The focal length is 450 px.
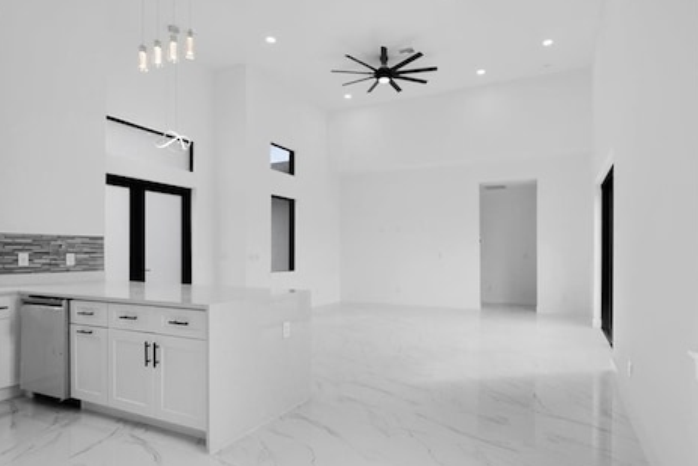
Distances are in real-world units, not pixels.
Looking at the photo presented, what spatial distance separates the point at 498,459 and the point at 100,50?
194 inches

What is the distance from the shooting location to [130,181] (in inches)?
237

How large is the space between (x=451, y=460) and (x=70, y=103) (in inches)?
175

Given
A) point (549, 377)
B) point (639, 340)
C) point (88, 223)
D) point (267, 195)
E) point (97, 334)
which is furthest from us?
point (267, 195)

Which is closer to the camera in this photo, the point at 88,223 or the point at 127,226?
the point at 88,223

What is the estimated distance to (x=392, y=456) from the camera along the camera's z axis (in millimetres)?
2383

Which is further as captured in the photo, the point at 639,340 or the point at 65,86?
the point at 65,86

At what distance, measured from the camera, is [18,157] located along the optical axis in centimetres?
398

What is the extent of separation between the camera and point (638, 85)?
2.62m

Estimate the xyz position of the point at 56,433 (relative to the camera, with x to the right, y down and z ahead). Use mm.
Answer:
(-1784, 1235, 2811)

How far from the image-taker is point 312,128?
884 centimetres

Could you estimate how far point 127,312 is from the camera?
288 centimetres

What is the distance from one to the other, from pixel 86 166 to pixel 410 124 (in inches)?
223

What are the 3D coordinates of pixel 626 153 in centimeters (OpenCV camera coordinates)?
(194, -56, 301)

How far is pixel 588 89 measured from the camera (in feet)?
22.9

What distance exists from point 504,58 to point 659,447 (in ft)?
19.6

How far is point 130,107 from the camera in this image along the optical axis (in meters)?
5.92

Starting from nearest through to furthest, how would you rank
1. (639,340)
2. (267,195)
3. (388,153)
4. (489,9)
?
(639,340), (489,9), (267,195), (388,153)

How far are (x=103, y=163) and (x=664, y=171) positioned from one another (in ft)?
15.5

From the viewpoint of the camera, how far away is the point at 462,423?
9.25 feet

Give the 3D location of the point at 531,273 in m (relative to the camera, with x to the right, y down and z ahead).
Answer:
(3.86, 0.86, 9.11)

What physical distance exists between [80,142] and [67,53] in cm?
80

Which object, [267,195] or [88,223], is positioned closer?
[88,223]
